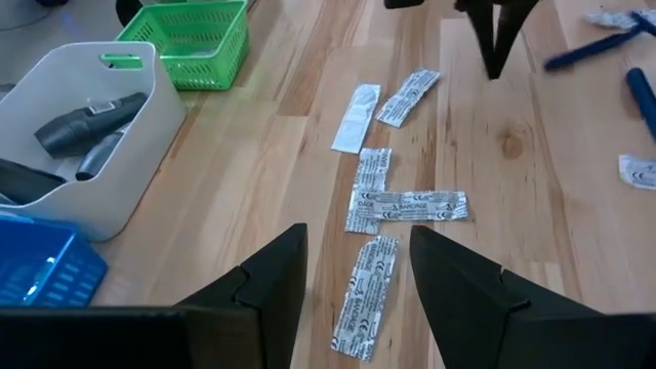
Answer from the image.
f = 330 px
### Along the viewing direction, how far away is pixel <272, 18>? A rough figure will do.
48 cm

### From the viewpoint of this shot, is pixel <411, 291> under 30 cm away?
yes

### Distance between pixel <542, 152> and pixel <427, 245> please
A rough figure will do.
26 cm

